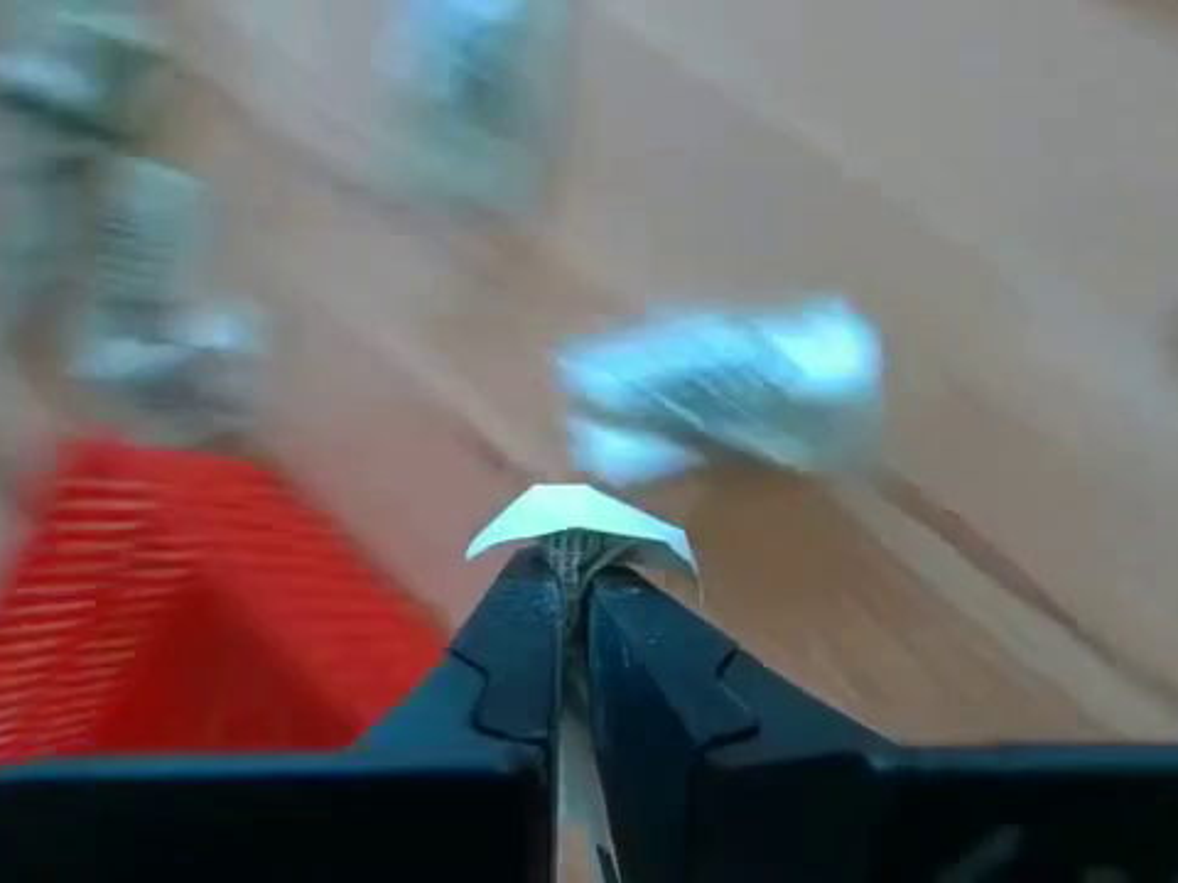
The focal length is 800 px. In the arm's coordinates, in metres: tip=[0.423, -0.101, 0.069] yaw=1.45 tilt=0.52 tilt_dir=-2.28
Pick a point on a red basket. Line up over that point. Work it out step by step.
Red basket: pixel (197, 626)
Spot straight below the gripper: (692, 504)
Gap right in the image ≈ -0.136 m
Gap up in the image ≈ -0.043 m
Image right, in the arm's axes = (cos(yaw), sin(yaw)) = (cos(1.45), sin(1.45)) = (0.121, 0.993)
Image up, in the arm's axes = (-sin(yaw), cos(yaw)) = (-0.993, 0.121)
Move = gap right × image right + gap up × image up = -0.136 × (0.121, 0.993) + (-0.043) × (-0.993, 0.121) = (0.026, -0.140) m
Goal = tip + move = (0.423, -0.101) + (0.026, -0.140) = (0.449, -0.241) m
Length of the move = √(0.026² + (-0.140)²) = 0.142 m
Lined up before the move (within 0.02 m)? 0.142 ≥ 0.02, so no
